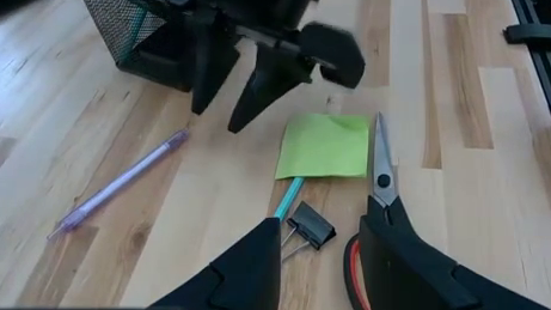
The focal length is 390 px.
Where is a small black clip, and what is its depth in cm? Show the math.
Pixel: (306, 222)
Endpoints: (295, 212), (327, 240)
Size in pixels = sqrt((327 - 295)**2 + (240 - 212)**2) = 43 px
Actual size ~ 3.2 cm
Distance from the camera = focal length * actual size / size in pixels = 390 * 3.2 / 43 = 29.0 cm
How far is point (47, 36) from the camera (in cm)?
50.6
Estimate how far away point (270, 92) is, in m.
0.323
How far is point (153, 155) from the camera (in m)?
0.348
